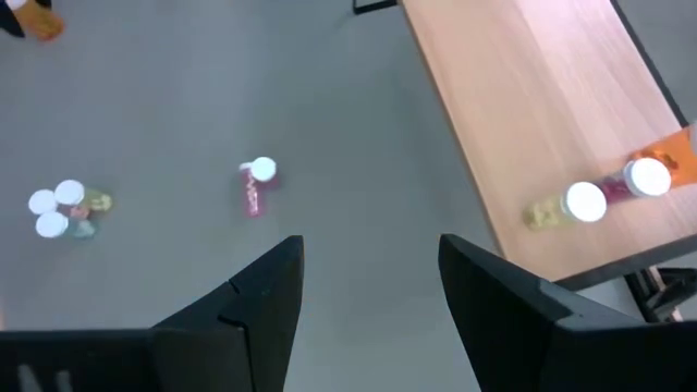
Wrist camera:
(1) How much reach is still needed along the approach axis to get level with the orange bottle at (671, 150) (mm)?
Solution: Estimated 160 millimeters.
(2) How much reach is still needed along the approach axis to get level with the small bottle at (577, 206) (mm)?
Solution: I'd say 115 millimeters.
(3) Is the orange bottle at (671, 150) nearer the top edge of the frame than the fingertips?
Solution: Yes.
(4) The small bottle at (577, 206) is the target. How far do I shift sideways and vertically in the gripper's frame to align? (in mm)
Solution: Move the gripper 139 millimeters to the right and 31 millimeters down.
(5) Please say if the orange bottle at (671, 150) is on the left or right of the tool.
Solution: Right, no doubt.
